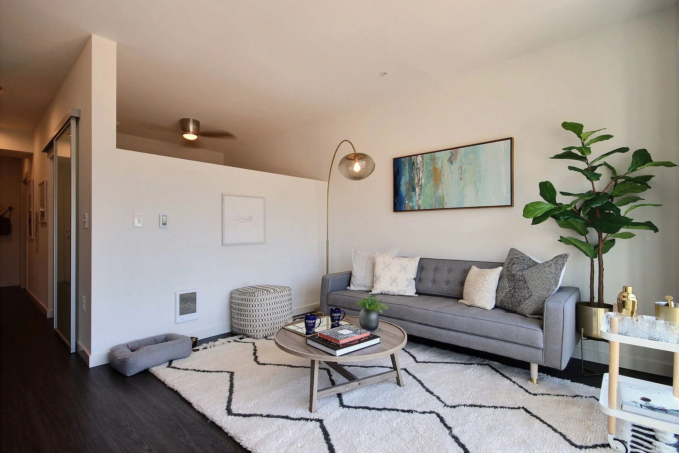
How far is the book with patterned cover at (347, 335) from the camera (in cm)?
218.6
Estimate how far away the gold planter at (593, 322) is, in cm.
250.2
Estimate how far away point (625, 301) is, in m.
1.935
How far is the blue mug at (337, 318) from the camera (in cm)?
252.1
